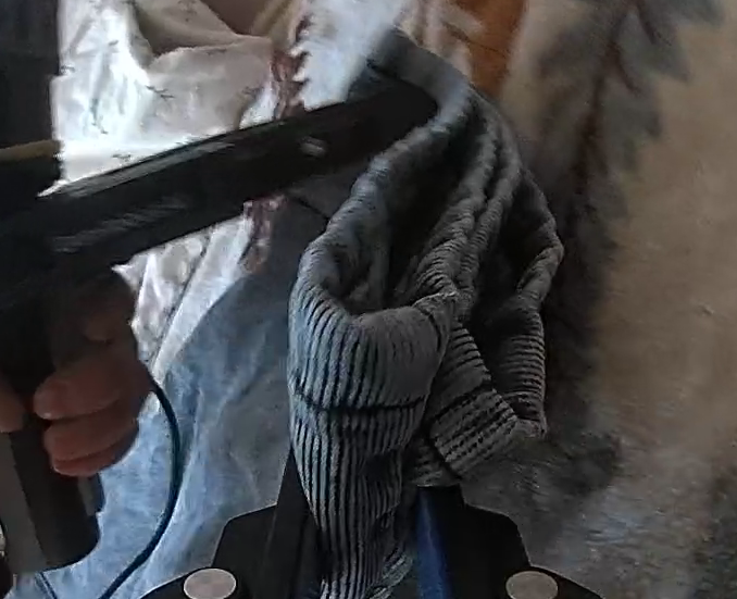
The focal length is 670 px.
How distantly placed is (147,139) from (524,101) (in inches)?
11.67

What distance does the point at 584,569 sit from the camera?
122 millimetres

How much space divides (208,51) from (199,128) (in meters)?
0.05

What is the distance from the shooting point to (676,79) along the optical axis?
13.5 centimetres

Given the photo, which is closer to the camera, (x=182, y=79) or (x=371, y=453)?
(x=371, y=453)

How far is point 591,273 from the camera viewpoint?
14.6 cm

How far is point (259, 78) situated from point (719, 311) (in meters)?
0.36

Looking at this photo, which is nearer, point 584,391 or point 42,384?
point 584,391

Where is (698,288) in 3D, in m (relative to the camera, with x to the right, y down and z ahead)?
(0.065, -0.002, 0.120)

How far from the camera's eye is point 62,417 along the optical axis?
0.18m

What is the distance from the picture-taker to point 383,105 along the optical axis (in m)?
0.17

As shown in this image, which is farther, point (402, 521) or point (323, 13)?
point (323, 13)

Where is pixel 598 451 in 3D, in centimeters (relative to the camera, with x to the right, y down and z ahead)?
(4.8, 3.2, 13.0)

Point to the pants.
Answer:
(421,321)

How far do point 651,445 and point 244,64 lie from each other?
363 millimetres

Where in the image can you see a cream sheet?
(171, 38)

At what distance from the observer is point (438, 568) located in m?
0.09

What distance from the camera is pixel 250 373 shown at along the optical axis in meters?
0.24

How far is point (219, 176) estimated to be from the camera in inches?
5.61
